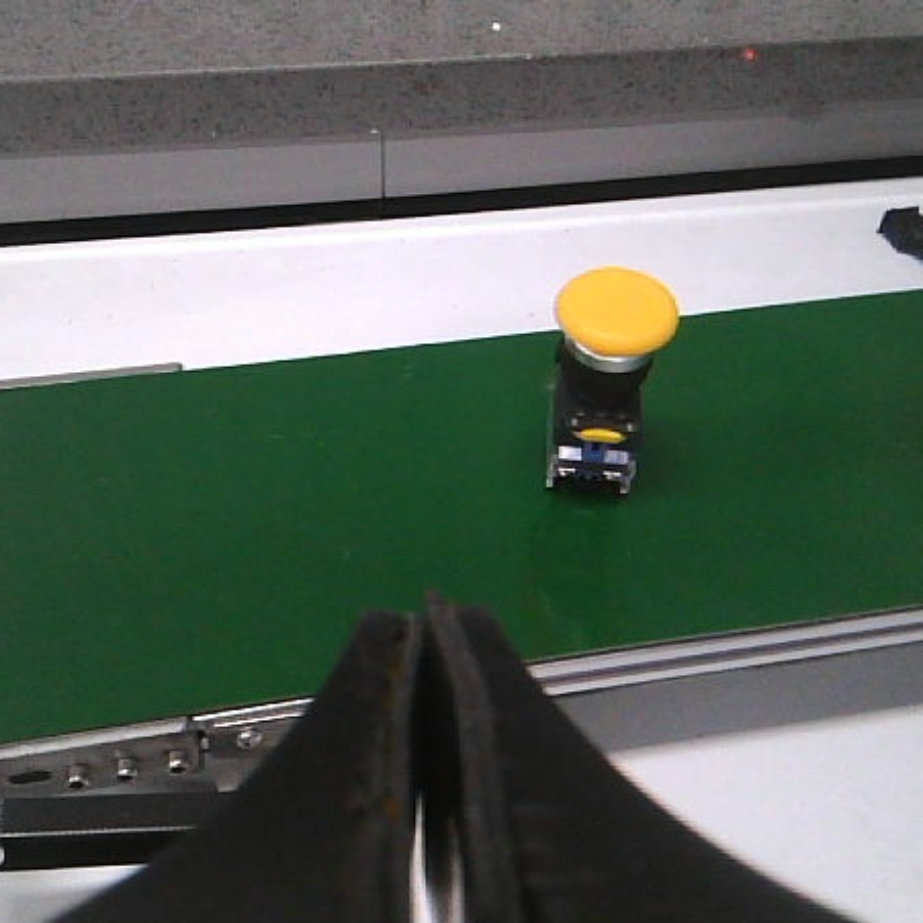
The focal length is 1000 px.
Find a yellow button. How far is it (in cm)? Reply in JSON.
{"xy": [617, 312], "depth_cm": 30.2}
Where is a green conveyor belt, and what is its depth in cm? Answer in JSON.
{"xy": [181, 537], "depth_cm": 34.3}
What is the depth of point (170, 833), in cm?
29.1
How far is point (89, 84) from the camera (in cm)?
49.5
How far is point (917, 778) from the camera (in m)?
0.358
